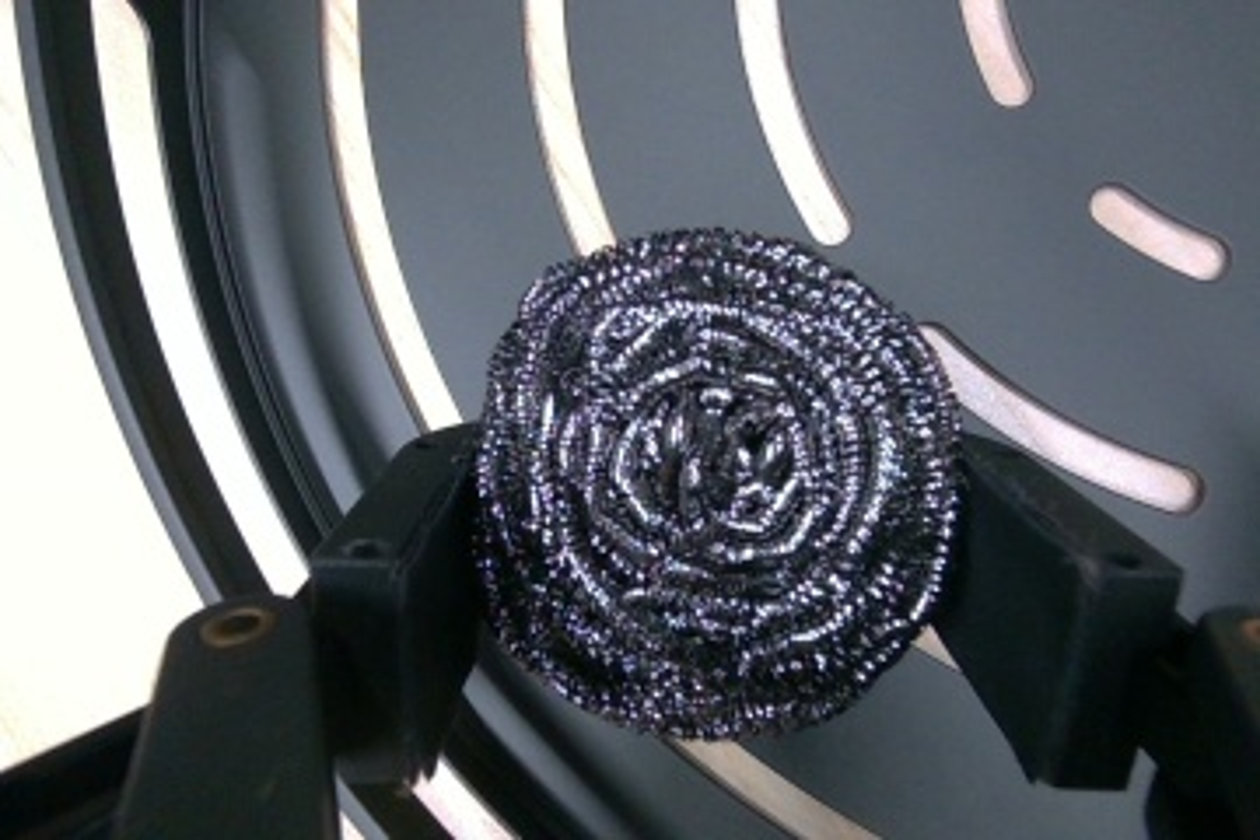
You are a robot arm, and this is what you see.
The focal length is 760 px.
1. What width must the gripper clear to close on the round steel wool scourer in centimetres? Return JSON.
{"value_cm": 4}
